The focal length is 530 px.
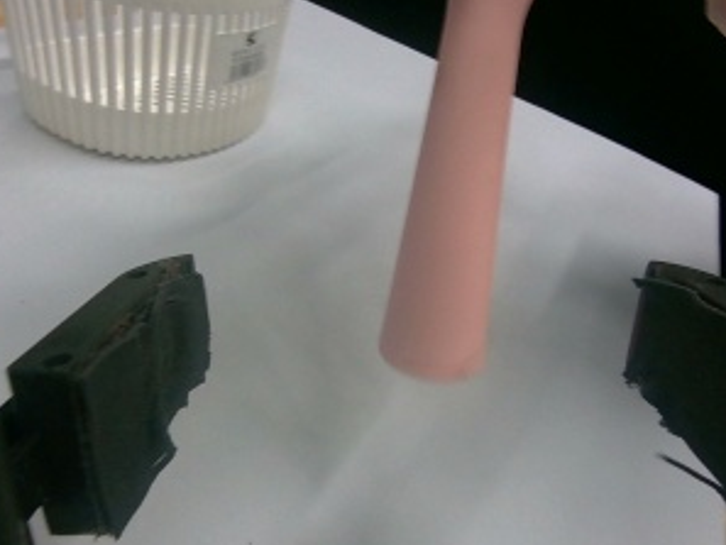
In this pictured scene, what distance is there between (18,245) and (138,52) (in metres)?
0.102

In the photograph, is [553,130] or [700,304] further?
[553,130]

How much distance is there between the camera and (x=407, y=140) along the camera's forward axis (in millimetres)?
399

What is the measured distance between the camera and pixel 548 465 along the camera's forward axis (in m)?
0.211

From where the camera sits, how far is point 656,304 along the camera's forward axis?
85 mm

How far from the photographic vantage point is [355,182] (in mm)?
334

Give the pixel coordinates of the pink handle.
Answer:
(448, 221)

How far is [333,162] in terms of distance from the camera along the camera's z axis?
344mm

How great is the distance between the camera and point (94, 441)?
0.066 metres

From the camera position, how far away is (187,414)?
18.5cm

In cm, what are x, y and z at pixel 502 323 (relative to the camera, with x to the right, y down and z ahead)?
(7.1, 2.6, 26.9)

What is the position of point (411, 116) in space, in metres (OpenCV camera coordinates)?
(0.041, -0.130, 0.436)

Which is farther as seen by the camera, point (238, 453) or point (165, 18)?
point (165, 18)

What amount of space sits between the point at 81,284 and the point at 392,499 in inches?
5.84

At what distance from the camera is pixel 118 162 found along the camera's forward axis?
0.281 m

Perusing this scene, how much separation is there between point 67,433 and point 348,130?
0.343m

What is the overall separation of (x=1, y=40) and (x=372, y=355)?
33.1cm

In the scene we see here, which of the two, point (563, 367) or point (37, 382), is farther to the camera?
point (563, 367)
